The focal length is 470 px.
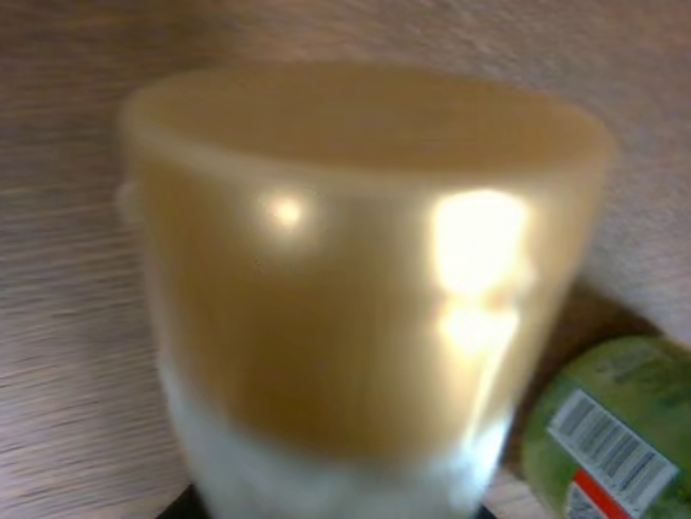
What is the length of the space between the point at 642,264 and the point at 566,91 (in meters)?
0.060

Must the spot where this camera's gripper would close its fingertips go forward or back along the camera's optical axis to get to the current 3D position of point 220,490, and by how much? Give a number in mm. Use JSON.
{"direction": "back", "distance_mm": 34}

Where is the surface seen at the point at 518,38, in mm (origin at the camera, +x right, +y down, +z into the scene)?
(42, -54, 115)

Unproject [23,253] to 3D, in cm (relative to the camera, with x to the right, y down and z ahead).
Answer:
(-7.3, -0.1, 10.2)

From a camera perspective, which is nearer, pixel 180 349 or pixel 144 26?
pixel 144 26

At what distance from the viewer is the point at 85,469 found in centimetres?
12.1

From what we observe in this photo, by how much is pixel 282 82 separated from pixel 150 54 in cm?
2.8

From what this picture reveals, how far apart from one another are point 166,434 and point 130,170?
0.231 ft

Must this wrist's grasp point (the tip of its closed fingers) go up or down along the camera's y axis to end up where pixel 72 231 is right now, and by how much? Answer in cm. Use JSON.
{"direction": "up", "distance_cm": 4.0}

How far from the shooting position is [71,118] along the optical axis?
3.81 inches

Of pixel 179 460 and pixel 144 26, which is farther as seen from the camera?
pixel 179 460

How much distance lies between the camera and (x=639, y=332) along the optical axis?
0.152 metres

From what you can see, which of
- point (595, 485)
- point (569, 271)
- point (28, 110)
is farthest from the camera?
point (569, 271)

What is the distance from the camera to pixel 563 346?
0.479 ft

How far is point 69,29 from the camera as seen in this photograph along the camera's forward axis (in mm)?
92

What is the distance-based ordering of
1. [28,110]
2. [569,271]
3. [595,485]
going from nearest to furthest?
[28,110] < [595,485] < [569,271]

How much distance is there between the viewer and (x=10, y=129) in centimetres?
9.5

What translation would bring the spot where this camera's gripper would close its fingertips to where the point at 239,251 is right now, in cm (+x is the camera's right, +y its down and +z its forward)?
(-2.0, -3.6, 1.2)

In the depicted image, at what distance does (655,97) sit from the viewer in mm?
129

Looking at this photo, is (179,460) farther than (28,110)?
Yes

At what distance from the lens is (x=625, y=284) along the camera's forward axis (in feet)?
0.477

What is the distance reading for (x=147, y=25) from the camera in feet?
0.312

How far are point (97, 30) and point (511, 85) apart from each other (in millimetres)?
96

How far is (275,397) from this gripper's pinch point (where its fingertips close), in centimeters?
3.0

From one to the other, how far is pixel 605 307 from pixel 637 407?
3.7 centimetres

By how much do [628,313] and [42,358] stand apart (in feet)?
0.549

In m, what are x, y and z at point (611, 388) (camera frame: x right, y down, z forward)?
(0.071, 0.034, 0.126)
